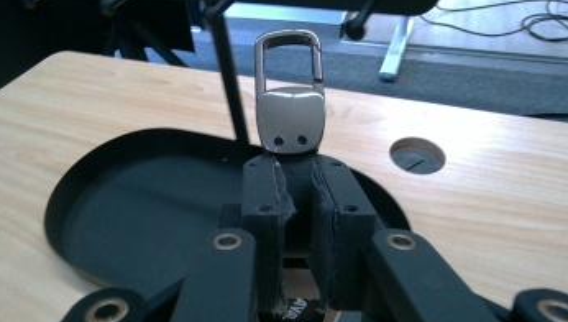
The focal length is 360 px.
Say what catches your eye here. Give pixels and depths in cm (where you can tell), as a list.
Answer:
- tray (128, 214): 31.0 cm
- key fob (289, 105)

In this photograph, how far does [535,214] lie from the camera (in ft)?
0.969

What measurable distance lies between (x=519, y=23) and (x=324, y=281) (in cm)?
220.6

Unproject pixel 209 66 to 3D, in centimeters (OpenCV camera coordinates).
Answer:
(-36.0, -45.2, 169.6)

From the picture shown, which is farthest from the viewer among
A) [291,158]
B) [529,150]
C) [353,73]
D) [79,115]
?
[353,73]

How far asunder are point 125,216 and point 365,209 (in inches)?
11.14

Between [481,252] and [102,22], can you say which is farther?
[102,22]

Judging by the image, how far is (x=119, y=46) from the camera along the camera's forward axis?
4.834 feet

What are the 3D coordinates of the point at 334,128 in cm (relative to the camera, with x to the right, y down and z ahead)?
(5.2, -3.3, 37.8)

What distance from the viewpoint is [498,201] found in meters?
0.305

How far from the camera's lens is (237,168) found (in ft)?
1.116

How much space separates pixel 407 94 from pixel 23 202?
4.695 feet

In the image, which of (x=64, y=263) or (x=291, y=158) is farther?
(x=64, y=263)

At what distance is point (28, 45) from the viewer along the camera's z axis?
113.0 cm

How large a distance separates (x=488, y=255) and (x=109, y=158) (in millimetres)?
337

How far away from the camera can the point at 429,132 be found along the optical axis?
36.8 cm

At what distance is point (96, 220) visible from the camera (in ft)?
1.007

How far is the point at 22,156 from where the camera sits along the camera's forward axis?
0.372 m
